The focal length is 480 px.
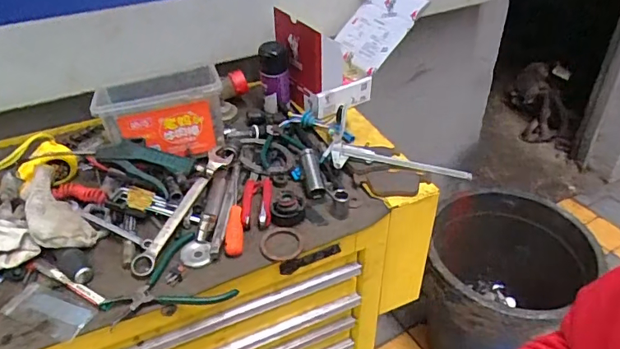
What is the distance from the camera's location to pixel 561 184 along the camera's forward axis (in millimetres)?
2196

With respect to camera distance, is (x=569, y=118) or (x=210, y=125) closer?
(x=210, y=125)

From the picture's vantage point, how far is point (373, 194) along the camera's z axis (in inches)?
29.95

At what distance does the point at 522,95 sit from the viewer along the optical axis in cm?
244.1

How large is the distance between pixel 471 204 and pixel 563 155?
0.943 metres

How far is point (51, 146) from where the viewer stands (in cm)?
76.7

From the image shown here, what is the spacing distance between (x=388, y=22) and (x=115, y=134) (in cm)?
56.3

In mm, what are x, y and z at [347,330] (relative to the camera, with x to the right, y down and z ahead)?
(72, 299, 924)

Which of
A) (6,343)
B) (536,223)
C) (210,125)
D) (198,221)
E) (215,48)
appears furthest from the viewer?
(536,223)

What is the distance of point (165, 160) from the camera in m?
0.743

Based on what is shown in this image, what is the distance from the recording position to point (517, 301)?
1716mm

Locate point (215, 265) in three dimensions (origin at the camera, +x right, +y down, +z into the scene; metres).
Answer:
(-0.131, 0.127, 0.673)

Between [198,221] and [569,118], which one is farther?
[569,118]

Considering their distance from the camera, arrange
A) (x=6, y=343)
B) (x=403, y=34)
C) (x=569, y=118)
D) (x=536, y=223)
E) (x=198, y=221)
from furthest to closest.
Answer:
1. (x=569, y=118)
2. (x=536, y=223)
3. (x=403, y=34)
4. (x=198, y=221)
5. (x=6, y=343)

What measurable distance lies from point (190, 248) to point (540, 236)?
1295 millimetres

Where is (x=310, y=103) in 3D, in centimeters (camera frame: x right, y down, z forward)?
(0.1, -13.6, 92.3)

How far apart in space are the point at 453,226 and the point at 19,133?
1.250 m

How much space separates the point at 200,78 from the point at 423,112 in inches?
31.60

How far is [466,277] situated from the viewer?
171.6cm

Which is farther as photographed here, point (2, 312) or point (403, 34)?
point (403, 34)

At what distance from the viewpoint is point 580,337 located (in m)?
0.323

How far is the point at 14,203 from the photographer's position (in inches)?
27.06

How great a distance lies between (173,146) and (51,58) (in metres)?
0.284
